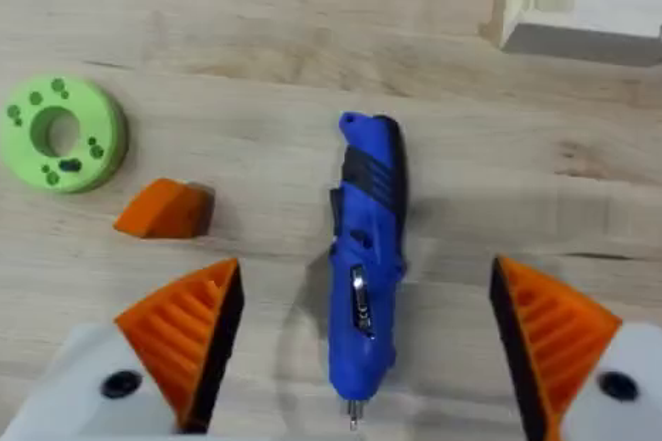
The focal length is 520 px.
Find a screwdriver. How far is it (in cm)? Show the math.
Pixel: (367, 197)
Endpoints: (366, 402), (369, 117)
Apparent size = sqrt((369 - 366)^2 + (402 - 117)^2) = 285 px
True size: about 19.9 cm
Distance from the camera = focal length * true size / apparent size = 520 * 19.9 / 285 = 36.3 cm
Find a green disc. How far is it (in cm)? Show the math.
Pixel: (53, 97)
Endpoints: (63, 77), (63, 192)
Apparent size = 192 - 77 = 115 px
True size: about 8.6 cm
Distance from the camera = focal length * true size / apparent size = 520 * 8.6 / 115 = 38.9 cm
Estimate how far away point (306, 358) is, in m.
0.399
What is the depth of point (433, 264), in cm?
39.6
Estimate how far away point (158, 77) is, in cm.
40.1
